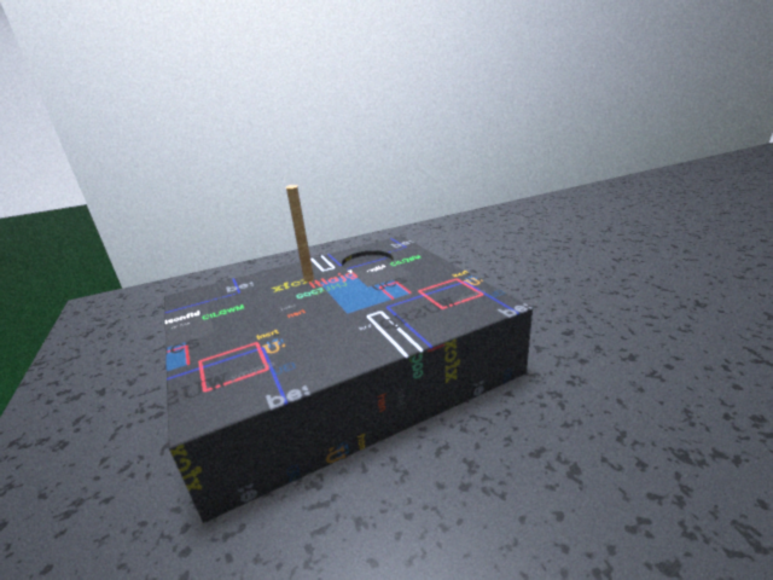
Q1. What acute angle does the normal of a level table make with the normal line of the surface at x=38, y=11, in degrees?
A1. about 90 degrees

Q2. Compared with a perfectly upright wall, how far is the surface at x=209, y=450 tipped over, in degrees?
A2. about 0 degrees

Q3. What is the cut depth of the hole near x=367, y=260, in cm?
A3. about 0.4 centimeters

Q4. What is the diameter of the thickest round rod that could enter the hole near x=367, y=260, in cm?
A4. about 4.2 centimeters

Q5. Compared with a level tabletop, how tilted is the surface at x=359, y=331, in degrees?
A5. about 0 degrees

